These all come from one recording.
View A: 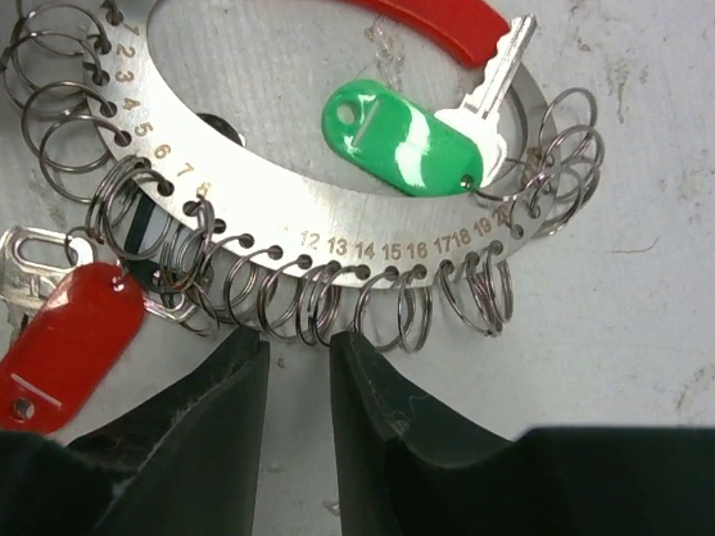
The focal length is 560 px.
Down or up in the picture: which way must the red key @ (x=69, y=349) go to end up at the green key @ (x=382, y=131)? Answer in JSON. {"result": "up"}
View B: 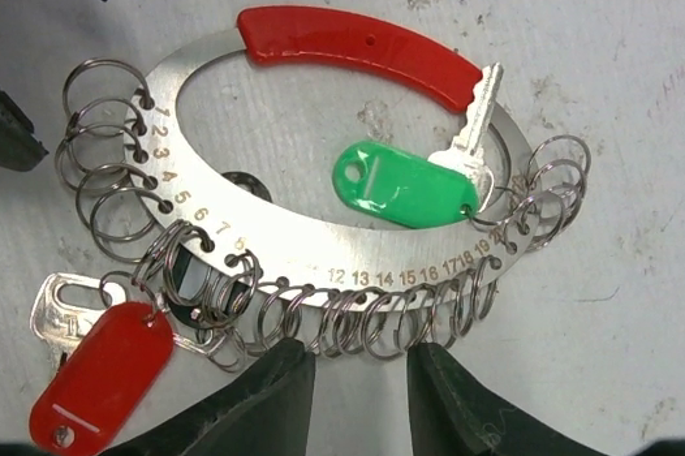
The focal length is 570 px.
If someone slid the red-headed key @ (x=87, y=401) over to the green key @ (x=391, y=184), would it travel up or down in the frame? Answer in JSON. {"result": "up"}
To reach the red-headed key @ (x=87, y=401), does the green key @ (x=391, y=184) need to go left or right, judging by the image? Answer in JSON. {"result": "left"}
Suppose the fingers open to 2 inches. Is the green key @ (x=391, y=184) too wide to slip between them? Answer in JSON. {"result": false}
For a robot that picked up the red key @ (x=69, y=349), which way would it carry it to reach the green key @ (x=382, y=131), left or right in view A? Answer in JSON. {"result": "right"}
